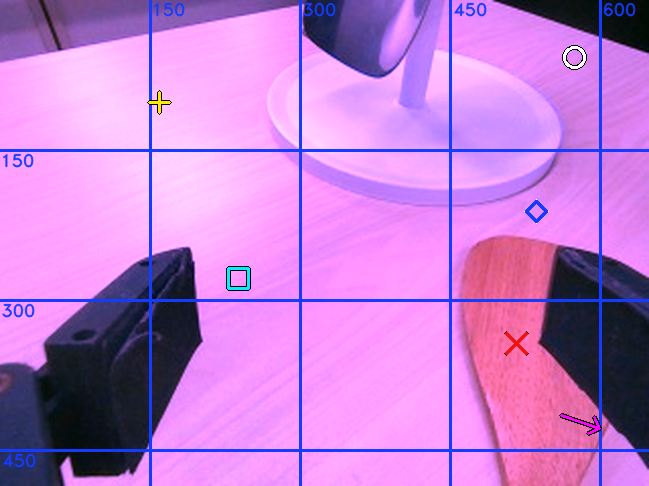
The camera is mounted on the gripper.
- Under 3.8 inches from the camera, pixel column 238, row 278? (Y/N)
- N
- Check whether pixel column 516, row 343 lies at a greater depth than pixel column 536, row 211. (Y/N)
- N
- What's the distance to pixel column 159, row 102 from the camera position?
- The depth is 12.8 inches.
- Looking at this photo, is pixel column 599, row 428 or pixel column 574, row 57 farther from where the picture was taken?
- Pixel column 574, row 57.
